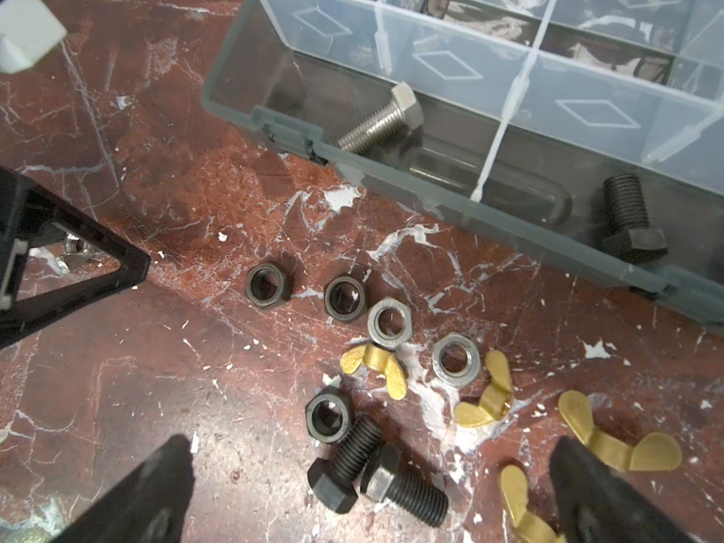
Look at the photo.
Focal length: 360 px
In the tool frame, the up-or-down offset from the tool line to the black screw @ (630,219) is 21 millimetres up.
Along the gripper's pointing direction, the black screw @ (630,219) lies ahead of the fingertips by 97 millimetres.
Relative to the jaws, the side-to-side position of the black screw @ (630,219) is 128 millimetres to the right.
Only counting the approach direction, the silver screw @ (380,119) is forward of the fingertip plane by 149 millimetres.
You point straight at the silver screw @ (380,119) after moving 11 millimetres to the right and 57 millimetres up.
